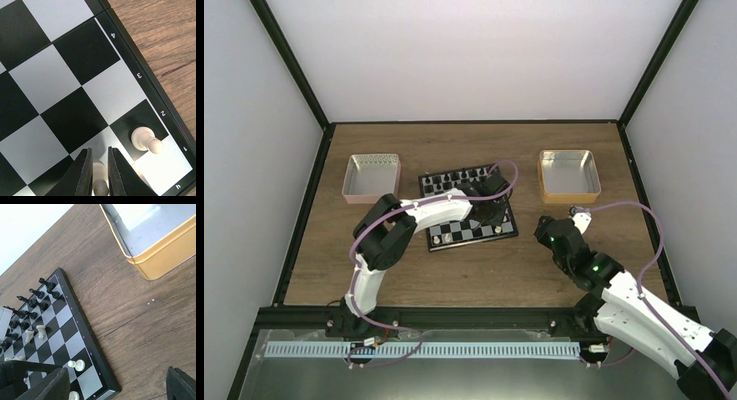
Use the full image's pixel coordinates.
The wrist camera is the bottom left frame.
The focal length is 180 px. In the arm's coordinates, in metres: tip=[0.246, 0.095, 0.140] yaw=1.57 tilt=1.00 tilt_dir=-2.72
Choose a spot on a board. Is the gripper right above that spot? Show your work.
Board: pixel (62, 337)
Spot straight below the gripper: (182, 388)
Offset right in the image ≈ -0.176 m
Offset up in the image ≈ 0.082 m
Image right, in the arm's axes = (cos(yaw), sin(yaw)) = (cos(1.57), sin(1.57)) = (0.001, 1.000)
Image up, in the arm's axes = (-sin(yaw), cos(yaw)) = (-1.000, 0.001)
Move = offset right * image right + offset up * image up = -0.176 * (0.001, 1.000) + 0.082 * (-1.000, 0.001) = (-0.082, -0.176) m
Goal = tip + move = (0.246, 0.095) + (-0.082, -0.176) = (0.164, -0.081) m
Distance to move = sqrt((-0.082)^2 + (-0.176)^2) = 0.194 m
Lined up (within 0.02 m)? 0.194 >= 0.02, so no
